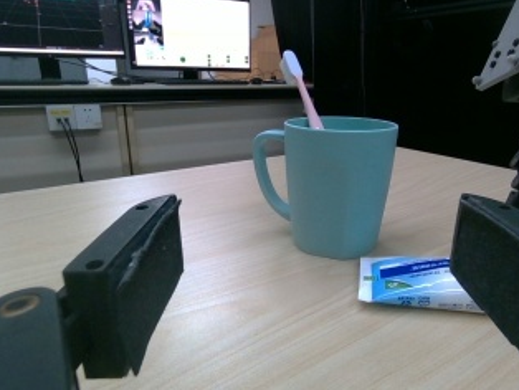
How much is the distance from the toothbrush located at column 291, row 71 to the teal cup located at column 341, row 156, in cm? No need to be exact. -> 11 centimetres
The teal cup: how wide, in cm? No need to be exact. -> 11 centimetres
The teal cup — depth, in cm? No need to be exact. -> 25 centimetres
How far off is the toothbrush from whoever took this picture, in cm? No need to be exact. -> 32 centimetres
